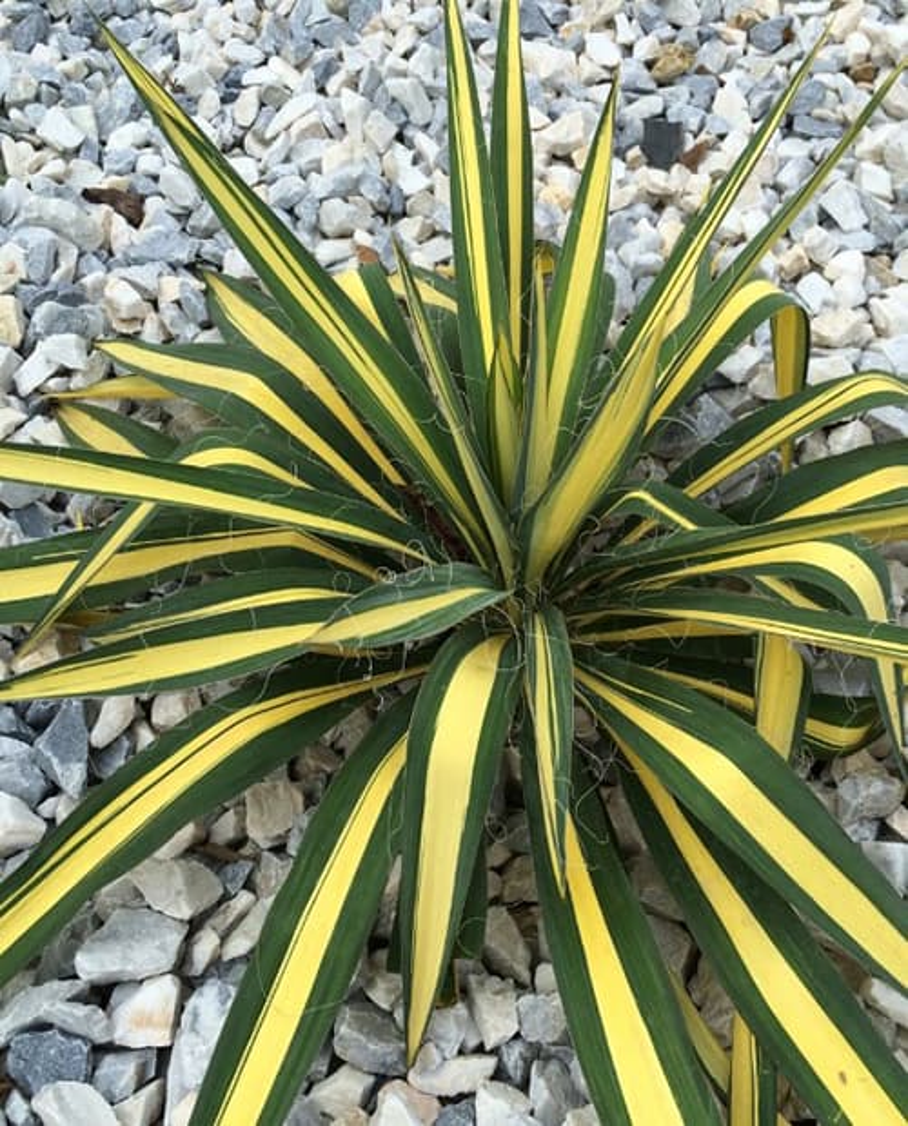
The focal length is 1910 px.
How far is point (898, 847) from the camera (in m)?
0.851
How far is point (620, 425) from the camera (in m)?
0.754
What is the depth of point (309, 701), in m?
0.827
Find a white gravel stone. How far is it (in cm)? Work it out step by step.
Position in the image: (195, 1041)
Endpoints: (167, 1121), (218, 981)
Span in pixels = sqrt((218 - 167)^2 + (1121 - 981)^2) = 149 px
Real span: about 6.2 cm
Depth = focal length * real span / span in pixels = 1910 * 6.2 / 149 = 79.5 cm
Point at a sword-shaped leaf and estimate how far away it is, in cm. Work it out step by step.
Position in the image: (309, 298)
Endpoints: (102, 29), (458, 487)
Span in pixels = sqrt((458 - 102)^2 + (487 - 29)^2) = 580 px
Real span: about 25.9 cm
Depth = focal length * real span / span in pixels = 1910 * 25.9 / 580 = 85.3 cm
